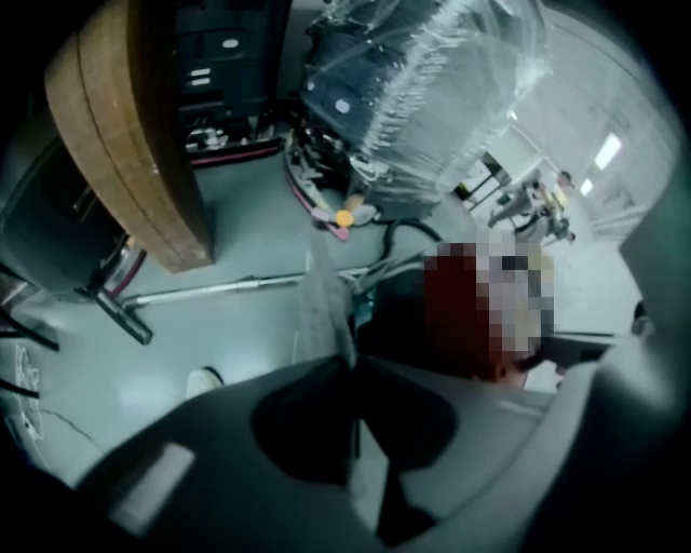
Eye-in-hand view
Distance of the metal wand located at (x=215, y=288) from the lens? Roughly is fine. Answer: That's 15 inches.
Distance of the surface at (x=253, y=227) from the lens? Roughly is fine. Answer: That's 20 inches.
Distance of the surface at (x=303, y=221) from the lens? Roughly is fine. Answer: That's 23 inches.
Distance of the surface at (x=322, y=171) from the lens? Roughly is fine. Answer: That's 23 inches.
Distance of the surface at (x=321, y=152) from the lens? Roughly is fine. Answer: That's 21 inches.
